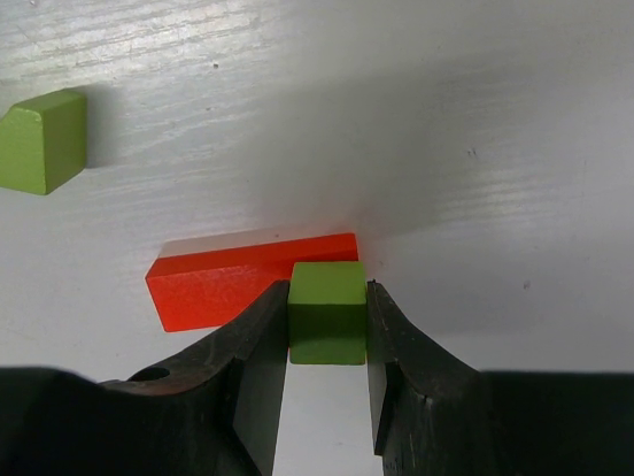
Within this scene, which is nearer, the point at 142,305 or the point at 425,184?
the point at 425,184

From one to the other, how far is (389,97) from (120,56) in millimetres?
84

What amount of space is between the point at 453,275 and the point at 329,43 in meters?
0.096

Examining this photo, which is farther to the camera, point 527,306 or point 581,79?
point 527,306

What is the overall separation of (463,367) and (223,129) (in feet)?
0.351

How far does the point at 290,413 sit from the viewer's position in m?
0.208

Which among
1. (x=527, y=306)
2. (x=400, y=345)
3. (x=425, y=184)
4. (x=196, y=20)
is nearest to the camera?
(x=400, y=345)

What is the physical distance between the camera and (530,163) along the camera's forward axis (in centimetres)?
15.3

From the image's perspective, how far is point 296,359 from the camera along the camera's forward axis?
143mm

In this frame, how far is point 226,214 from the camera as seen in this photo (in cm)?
16.3

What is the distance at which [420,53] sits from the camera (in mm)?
137

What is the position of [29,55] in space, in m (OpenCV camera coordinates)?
(-0.086, -0.055, 0.140)

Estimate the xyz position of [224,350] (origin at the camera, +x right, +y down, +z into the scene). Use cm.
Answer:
(-1.8, 2.2, 9.1)

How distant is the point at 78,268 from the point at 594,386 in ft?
0.585

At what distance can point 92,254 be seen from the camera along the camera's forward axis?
0.559ft

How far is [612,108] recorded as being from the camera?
0.144m

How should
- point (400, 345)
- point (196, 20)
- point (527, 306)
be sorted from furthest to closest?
point (527, 306)
point (196, 20)
point (400, 345)

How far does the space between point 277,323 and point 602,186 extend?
0.126 meters

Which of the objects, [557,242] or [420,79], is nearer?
[420,79]

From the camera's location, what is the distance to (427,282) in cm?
17.5

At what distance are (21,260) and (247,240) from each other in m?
0.084

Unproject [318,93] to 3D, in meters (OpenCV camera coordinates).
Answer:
(0.001, -0.046, 0.143)

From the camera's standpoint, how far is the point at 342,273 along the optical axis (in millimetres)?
148
